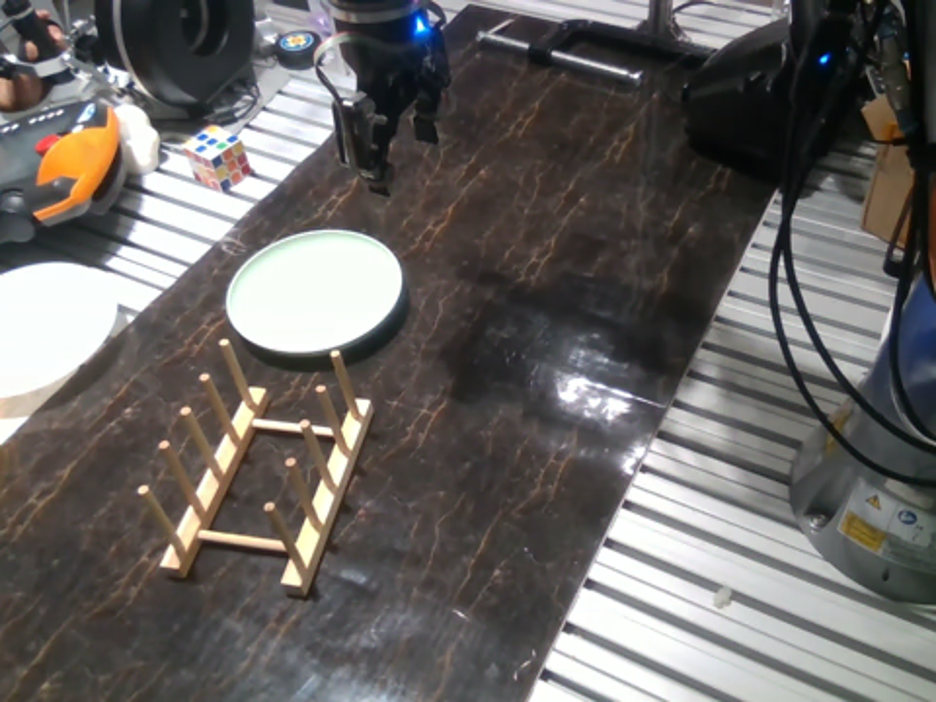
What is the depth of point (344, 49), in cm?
72.0
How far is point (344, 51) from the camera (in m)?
0.722
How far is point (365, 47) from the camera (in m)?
0.703
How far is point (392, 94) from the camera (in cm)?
74.7
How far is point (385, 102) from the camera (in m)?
0.745
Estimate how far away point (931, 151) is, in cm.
50.4
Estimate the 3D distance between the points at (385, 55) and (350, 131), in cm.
6.7
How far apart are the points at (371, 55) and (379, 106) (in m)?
0.046
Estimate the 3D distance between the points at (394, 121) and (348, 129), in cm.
4.6
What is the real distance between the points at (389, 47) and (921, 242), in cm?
41.9
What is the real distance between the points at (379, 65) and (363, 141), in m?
0.061
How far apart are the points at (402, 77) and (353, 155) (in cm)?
7.9
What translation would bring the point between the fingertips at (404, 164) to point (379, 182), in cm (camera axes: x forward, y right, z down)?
-4.4, -1.6, 2.4
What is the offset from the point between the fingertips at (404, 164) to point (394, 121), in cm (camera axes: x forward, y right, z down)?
-7.2, 0.1, -2.1
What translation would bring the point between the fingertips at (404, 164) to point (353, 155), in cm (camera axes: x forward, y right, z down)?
-8.0, -3.2, 0.8
